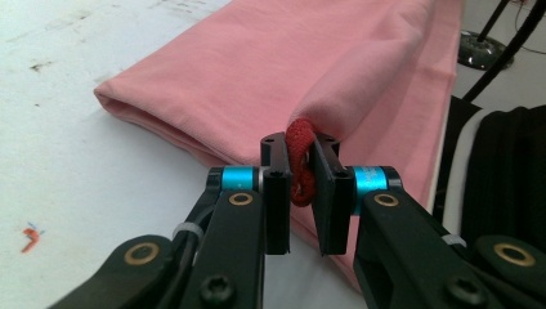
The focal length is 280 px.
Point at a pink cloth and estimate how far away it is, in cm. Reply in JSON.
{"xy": [189, 98], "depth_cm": 16.9}
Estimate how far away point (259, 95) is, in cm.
18.7
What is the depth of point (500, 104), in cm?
131.0
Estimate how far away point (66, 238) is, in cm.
12.2
